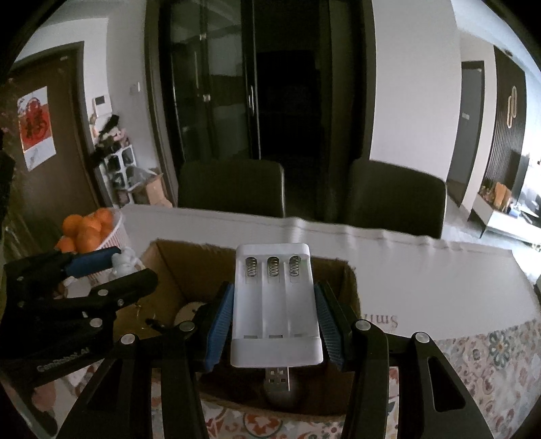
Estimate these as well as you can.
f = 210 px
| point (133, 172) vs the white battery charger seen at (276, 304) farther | Point (133, 172). |
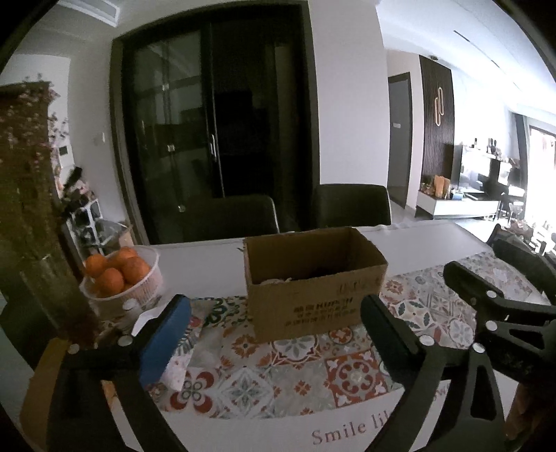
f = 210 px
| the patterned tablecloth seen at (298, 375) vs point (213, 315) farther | Point (213, 315). |
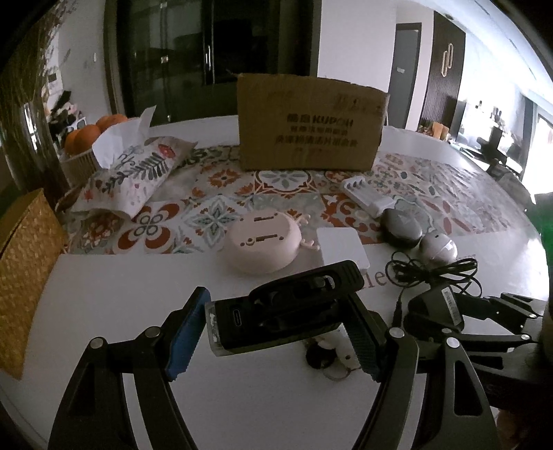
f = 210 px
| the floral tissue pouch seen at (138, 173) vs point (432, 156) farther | Point (432, 156). |
